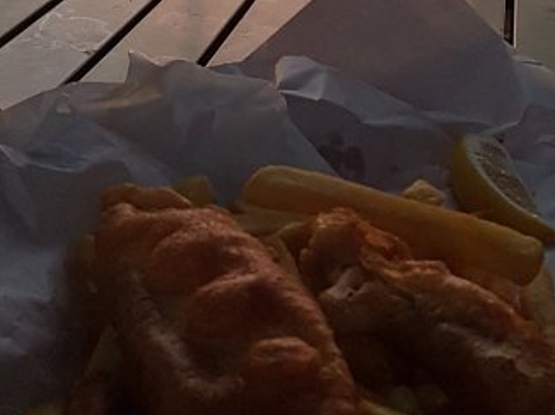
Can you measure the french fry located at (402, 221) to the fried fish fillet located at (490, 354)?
8.2 centimetres
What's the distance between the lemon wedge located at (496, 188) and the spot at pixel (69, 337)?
16.4 centimetres
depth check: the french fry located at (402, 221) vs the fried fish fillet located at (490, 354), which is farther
the french fry
